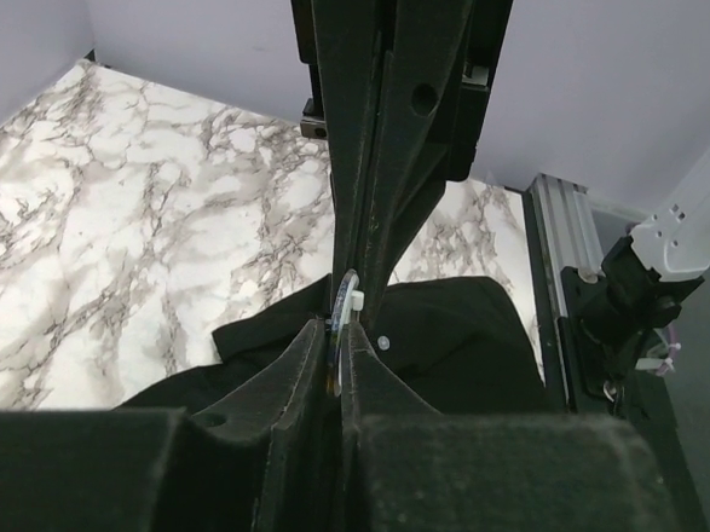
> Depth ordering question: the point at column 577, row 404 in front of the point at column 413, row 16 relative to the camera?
nope
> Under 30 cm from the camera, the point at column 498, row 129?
nope
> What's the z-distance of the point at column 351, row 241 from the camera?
Roughly 16.3 cm from the viewpoint.
